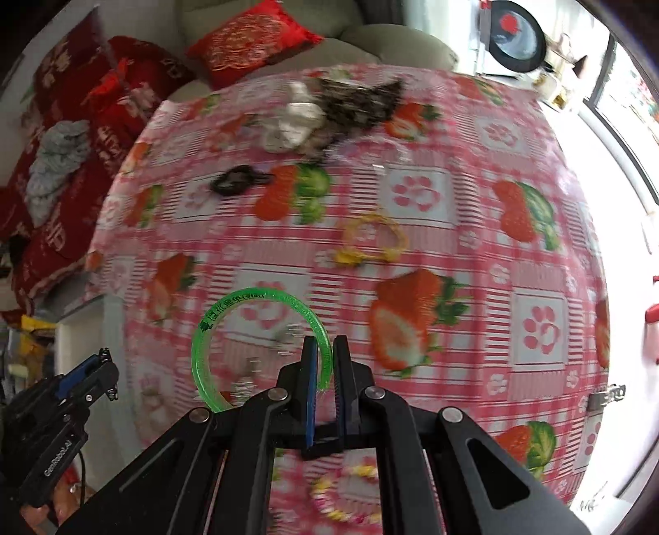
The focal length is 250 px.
1. From the viewpoint of this shot, is point 311,157 under 20 centimetres away?
A) No B) Yes
A) No
2. From the viewpoint of this shot, is point 344,389 under 20 centimetres away?
A) Yes B) No
A) Yes
3. From the viewpoint of this shot, is point 243,286 under 10 centimetres away?
A) No B) Yes
A) No
4. From the viewpoint of this shot, is point 178,173 under 45 centimetres away?
A) No B) Yes
B) Yes
